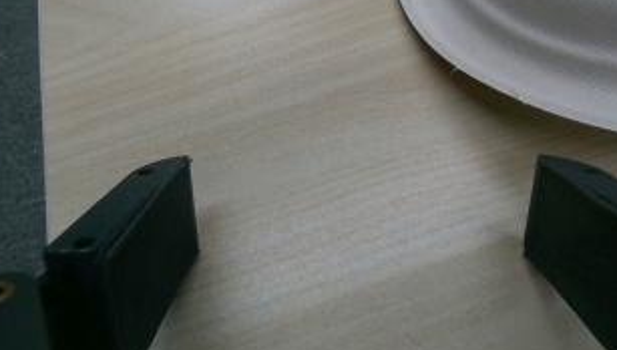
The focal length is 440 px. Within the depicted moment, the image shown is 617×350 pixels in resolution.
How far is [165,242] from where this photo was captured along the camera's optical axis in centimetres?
7.8

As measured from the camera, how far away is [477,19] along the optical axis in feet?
0.39

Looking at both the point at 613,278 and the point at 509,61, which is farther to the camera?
the point at 509,61

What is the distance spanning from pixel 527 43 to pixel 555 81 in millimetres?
12

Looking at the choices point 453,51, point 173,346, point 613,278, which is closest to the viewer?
point 613,278

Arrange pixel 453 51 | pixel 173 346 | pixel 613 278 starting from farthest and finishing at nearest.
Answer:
1. pixel 453 51
2. pixel 173 346
3. pixel 613 278

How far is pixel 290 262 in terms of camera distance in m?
0.10

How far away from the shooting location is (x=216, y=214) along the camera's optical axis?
4.27 inches

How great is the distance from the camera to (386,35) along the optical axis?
0.13 m

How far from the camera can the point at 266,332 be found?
96 mm

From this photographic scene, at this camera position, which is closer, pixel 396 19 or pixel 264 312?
pixel 264 312

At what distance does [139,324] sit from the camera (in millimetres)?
71

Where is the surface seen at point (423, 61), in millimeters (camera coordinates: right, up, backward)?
(34, 34, -127)

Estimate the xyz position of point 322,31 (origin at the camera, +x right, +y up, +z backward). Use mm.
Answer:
(4, 44, -133)

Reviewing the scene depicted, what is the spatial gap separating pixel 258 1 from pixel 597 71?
0.327 ft

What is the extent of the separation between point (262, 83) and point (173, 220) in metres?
0.06

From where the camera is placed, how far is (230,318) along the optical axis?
0.10 meters

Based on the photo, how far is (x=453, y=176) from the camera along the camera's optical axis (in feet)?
0.36

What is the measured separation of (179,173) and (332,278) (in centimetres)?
4.2

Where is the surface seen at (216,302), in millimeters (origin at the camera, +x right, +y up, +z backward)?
(-20, -28, -99)

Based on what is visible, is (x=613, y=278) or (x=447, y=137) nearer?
(x=613, y=278)

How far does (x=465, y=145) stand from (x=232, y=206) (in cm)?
6.2

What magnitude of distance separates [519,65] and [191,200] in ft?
0.28
